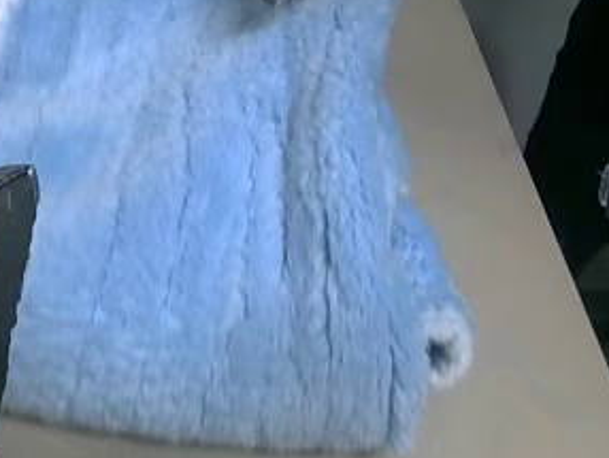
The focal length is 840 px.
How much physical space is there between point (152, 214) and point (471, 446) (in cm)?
8.5

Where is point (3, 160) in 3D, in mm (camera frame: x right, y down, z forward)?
(-75, -17, 205)

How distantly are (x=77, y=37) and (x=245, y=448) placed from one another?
0.128 metres

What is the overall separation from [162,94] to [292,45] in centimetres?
4.2

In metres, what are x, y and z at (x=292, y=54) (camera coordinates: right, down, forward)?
(-0.003, -0.051, 0.239)

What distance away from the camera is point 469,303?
8.28 inches

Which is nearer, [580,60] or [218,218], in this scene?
[218,218]

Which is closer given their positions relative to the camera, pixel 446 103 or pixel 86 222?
pixel 86 222

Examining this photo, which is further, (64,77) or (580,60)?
(580,60)

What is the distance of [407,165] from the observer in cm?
23.8

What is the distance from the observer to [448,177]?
242 mm

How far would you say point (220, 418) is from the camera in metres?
0.173

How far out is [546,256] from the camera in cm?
22.8

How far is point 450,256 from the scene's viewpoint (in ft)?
0.721

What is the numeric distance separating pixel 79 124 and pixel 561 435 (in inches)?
5.36

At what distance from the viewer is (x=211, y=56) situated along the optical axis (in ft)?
0.776

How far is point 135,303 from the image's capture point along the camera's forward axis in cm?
18.1

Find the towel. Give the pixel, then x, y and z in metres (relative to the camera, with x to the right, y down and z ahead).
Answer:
[179, 250], at (-0.028, 0.005, 0.190)
